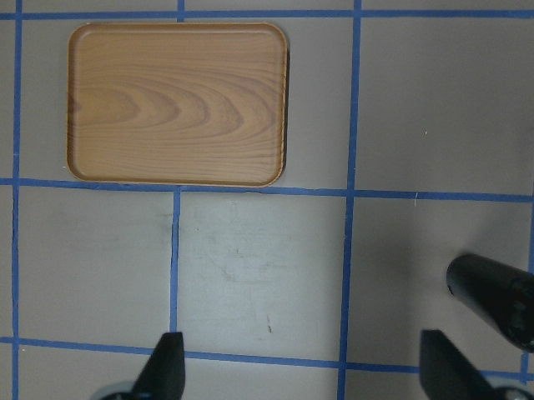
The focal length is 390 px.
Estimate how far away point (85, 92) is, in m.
0.55
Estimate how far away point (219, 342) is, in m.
0.55
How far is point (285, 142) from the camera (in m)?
0.53
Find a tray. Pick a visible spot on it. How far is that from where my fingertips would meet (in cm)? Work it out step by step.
Where the fingertips would meet: pixel (299, 339), depth ≈ 16.0 cm
Tray: pixel (178, 104), depth ≈ 53.7 cm
Ahead = object depth - fingertip depth = 53.7 - 16.0 = 37.7 cm
Right of the fingertips ≈ -14.1 cm
Down from the fingertips ≈ -19.0 cm
Distance = √(ahead² + right² + down²) = √(37.7² + (-14.1)² + (-19.0)²) = 44.5 cm
